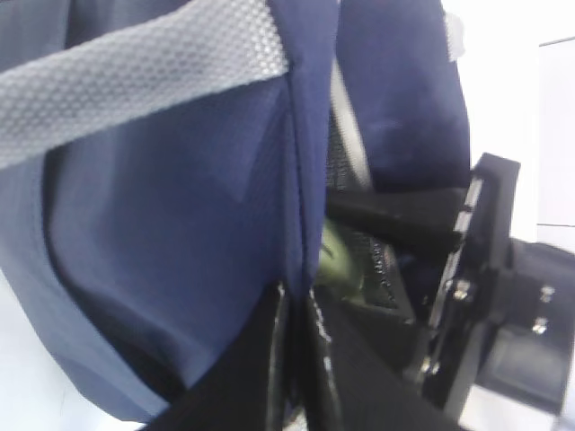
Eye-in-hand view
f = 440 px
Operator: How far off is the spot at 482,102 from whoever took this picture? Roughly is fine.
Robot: Estimated at 63 centimetres.
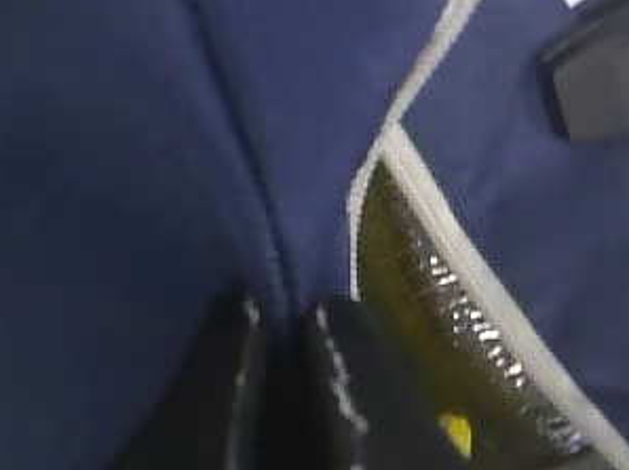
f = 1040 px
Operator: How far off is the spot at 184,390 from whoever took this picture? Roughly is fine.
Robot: Estimated at 9 centimetres.
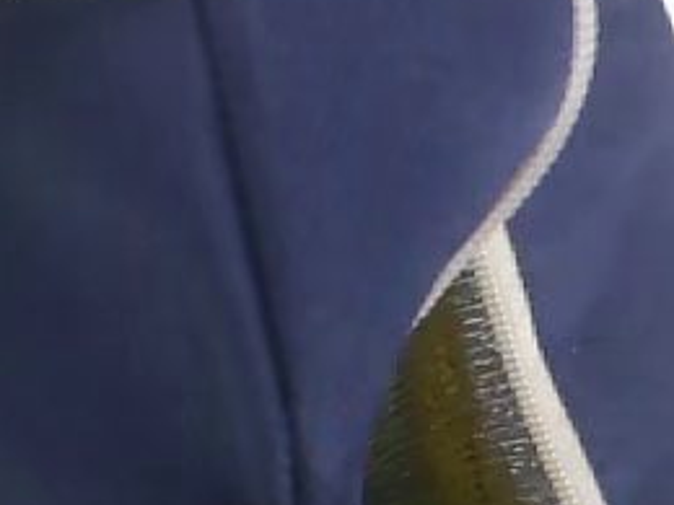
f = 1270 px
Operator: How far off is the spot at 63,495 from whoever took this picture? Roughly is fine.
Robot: Estimated at 12 centimetres.
